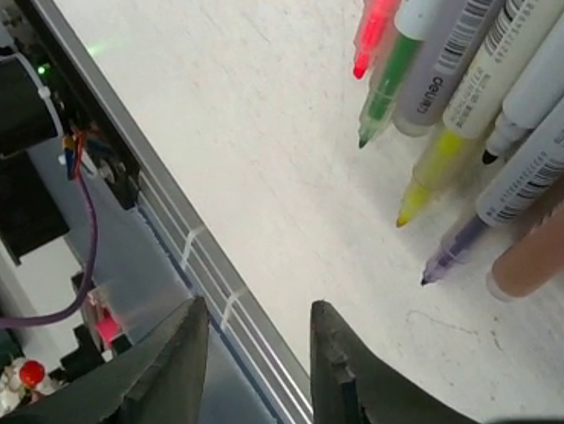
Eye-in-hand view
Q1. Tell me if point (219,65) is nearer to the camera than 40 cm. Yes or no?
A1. yes

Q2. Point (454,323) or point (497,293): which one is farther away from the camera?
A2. point (454,323)

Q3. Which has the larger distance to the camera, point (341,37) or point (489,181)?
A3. point (341,37)

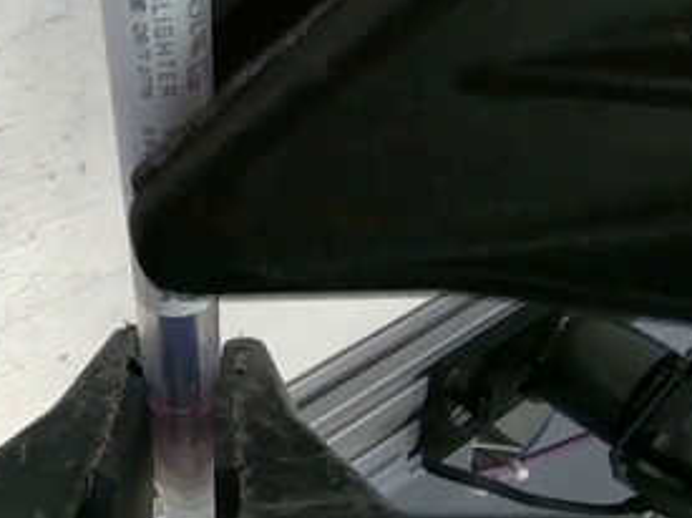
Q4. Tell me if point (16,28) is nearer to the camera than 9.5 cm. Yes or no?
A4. no

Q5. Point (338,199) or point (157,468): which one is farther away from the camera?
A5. point (157,468)

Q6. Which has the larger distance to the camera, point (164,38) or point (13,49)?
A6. point (13,49)

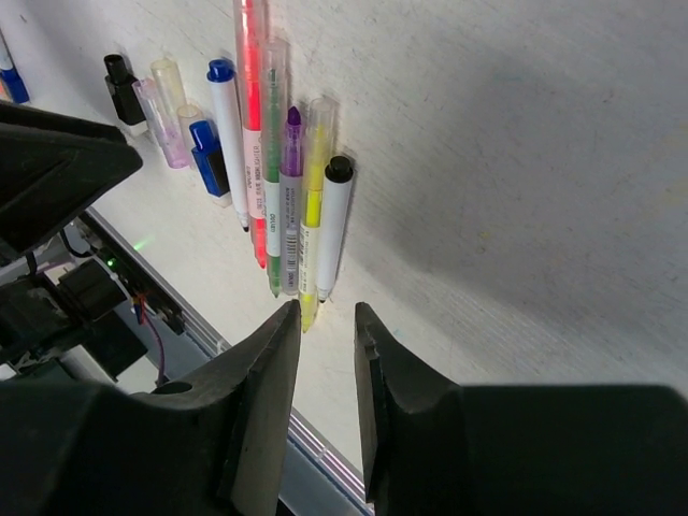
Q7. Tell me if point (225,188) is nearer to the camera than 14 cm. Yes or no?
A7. no

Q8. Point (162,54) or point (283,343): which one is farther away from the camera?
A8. point (162,54)

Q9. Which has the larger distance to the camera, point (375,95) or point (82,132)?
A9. point (82,132)

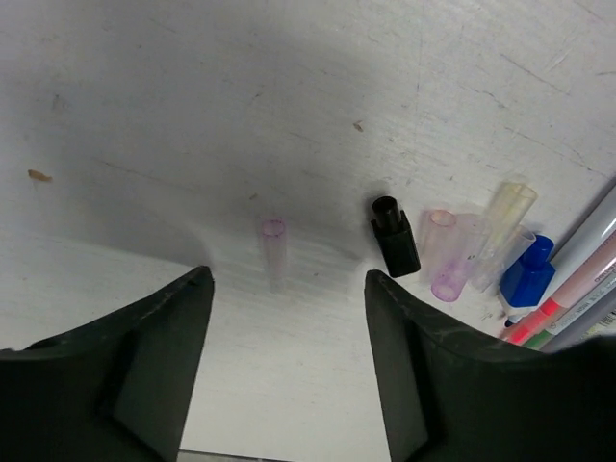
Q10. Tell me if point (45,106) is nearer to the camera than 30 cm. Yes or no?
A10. yes

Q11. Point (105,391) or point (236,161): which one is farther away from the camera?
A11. point (236,161)

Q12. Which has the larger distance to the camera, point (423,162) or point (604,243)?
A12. point (604,243)

